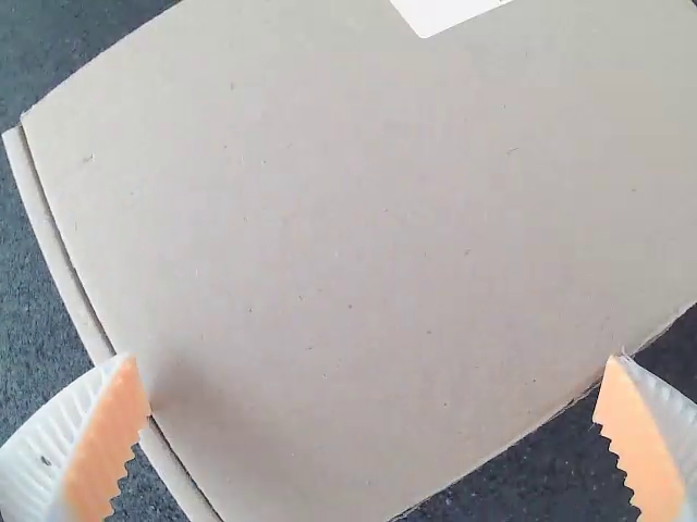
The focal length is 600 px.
As far as I can tell, the surface at (x=375, y=386) is 11.9 centimeters from the camera.
The direct distance between the surface at (x=4, y=287) and the surface at (x=241, y=251) works out to 15.6 centimeters.
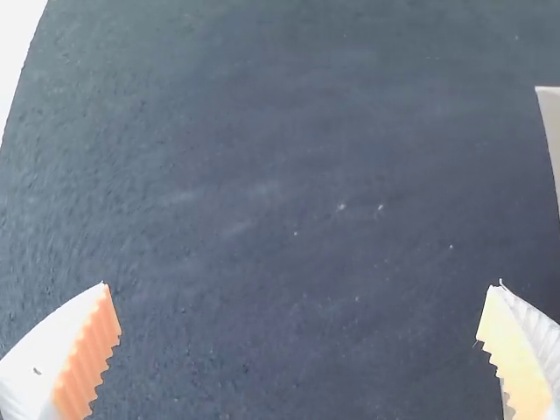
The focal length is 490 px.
As far as I can tell, the surface at (x=471, y=122) is 35.5 centimeters from the camera.
The direct distance between the surface at (x=150, y=379) and the surface at (x=330, y=24) works out to 32.0 centimeters.
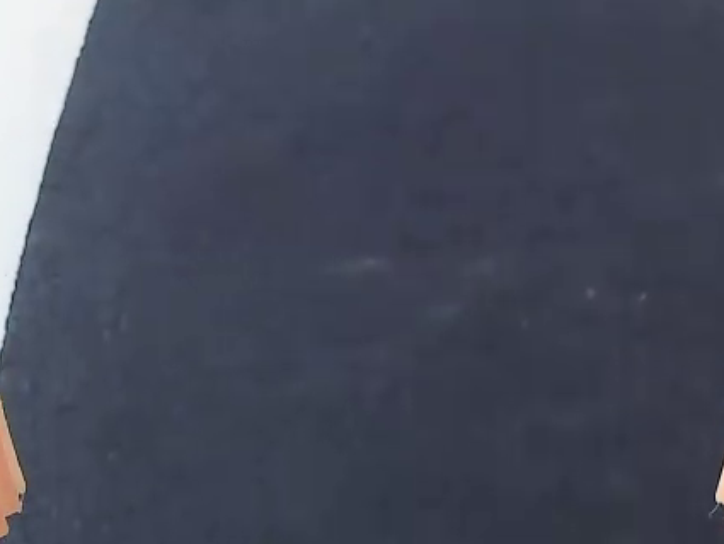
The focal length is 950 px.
As far as I can tell, the surface at (x=89, y=178) is 49.9 centimeters from the camera.
The direct distance between the surface at (x=89, y=178) and the surface at (x=620, y=63) works out to 31.9 centimeters.
